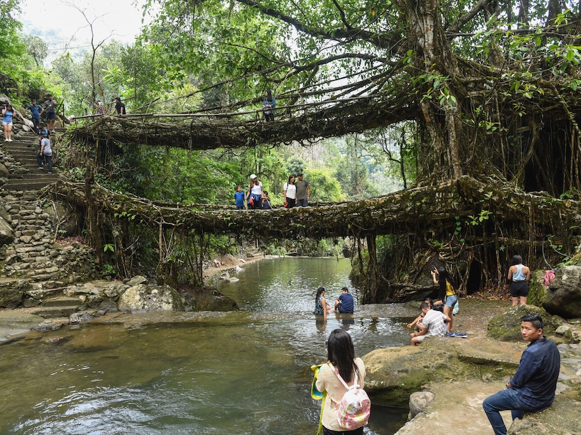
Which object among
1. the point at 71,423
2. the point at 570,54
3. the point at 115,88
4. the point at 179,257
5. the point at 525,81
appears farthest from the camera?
the point at 115,88

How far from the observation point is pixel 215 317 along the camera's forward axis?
33.7 feet

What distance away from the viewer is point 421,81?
10.2m

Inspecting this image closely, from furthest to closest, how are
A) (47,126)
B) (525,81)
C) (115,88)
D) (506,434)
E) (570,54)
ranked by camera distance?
1. (115,88)
2. (47,126)
3. (525,81)
4. (570,54)
5. (506,434)

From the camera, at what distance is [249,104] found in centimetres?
1425

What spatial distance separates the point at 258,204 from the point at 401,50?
6.31 m

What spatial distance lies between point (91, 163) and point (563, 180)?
47.3 ft

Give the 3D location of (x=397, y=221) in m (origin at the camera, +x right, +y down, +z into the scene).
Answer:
(2.95, 0.10, 10.90)

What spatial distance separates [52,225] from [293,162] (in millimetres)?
25595

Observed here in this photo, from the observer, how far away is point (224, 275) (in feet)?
71.1

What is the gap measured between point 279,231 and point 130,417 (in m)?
7.12

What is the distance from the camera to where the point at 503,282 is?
34.1 ft

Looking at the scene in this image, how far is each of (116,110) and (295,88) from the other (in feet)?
22.6

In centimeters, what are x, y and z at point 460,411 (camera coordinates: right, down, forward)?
(173, 198, 406)

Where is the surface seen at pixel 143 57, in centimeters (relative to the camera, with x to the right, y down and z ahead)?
(-600, -655, 1610)

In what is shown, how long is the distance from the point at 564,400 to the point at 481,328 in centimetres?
458

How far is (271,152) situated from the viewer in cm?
2683

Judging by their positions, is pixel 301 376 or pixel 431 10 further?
pixel 431 10

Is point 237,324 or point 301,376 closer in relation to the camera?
point 301,376

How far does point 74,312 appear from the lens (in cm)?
1032

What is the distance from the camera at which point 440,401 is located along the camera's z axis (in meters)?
4.34

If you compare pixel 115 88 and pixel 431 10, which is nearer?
pixel 431 10

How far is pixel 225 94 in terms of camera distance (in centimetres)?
2211
